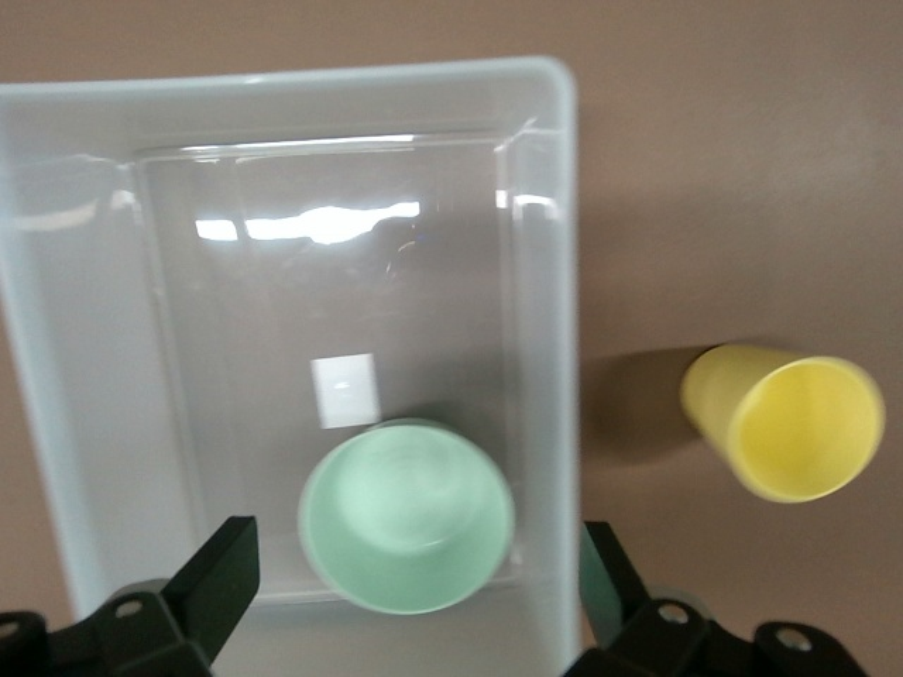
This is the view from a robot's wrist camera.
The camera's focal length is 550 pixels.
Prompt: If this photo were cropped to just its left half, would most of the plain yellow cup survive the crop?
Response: No

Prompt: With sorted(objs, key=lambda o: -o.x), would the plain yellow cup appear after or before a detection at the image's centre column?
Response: Before

